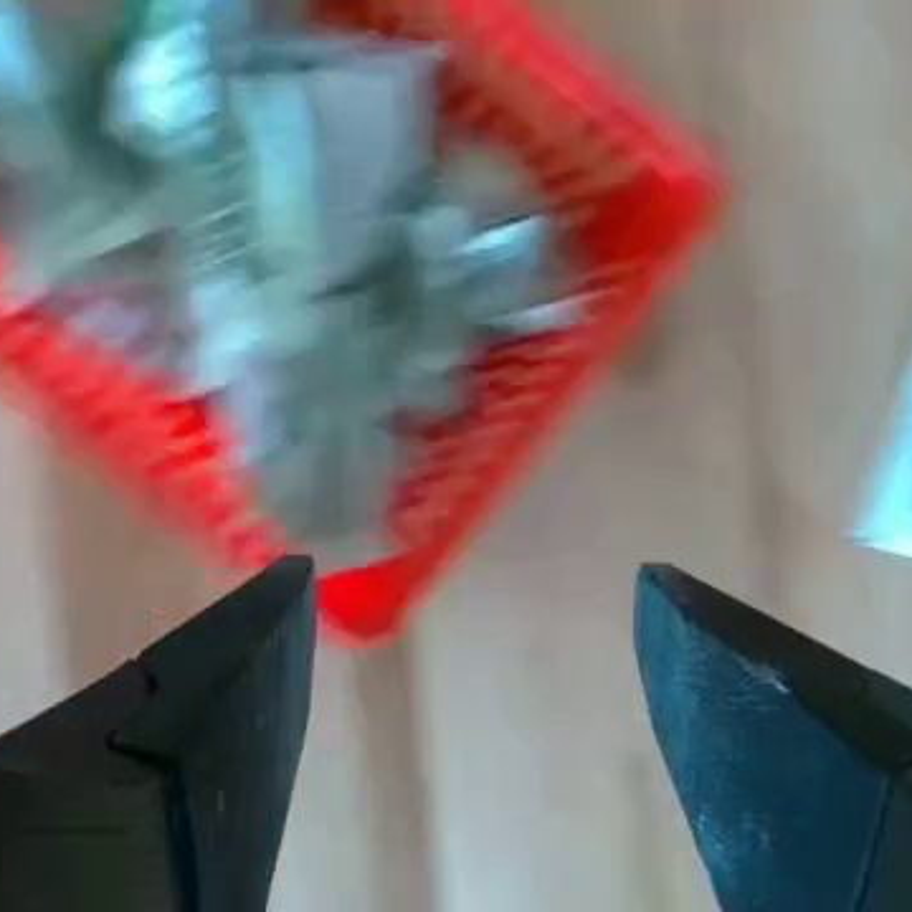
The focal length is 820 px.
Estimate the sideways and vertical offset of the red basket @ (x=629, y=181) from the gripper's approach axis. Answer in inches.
1.3 inches to the right, 2.1 inches up
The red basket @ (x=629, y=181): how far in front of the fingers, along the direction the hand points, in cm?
approximately 8.1 centimeters
